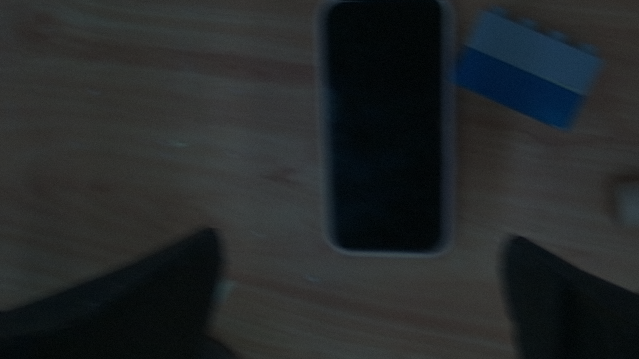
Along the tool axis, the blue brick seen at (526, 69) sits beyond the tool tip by 112 mm.
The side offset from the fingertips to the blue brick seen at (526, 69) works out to 78 mm right.
